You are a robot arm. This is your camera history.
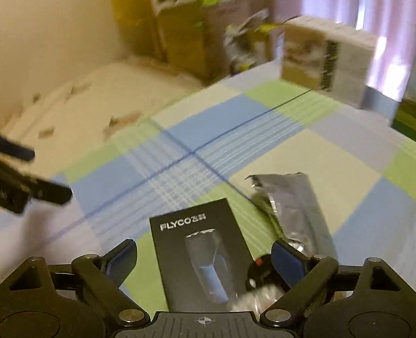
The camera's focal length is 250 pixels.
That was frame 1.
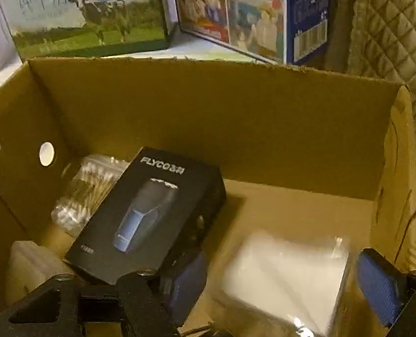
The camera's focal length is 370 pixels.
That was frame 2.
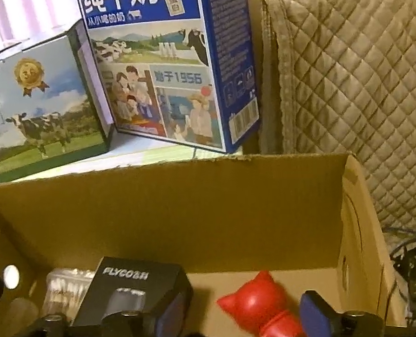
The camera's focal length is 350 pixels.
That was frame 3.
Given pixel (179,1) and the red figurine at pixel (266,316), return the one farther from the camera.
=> pixel (179,1)
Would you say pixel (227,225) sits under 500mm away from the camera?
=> yes
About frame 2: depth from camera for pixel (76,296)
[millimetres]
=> approximately 84mm
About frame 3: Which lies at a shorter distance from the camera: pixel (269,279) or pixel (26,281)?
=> pixel (269,279)
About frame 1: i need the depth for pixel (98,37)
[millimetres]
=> approximately 1298mm
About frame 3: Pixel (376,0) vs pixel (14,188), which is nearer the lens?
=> pixel (14,188)
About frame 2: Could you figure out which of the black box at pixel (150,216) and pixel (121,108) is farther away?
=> pixel (121,108)
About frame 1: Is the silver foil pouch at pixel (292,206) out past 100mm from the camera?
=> yes
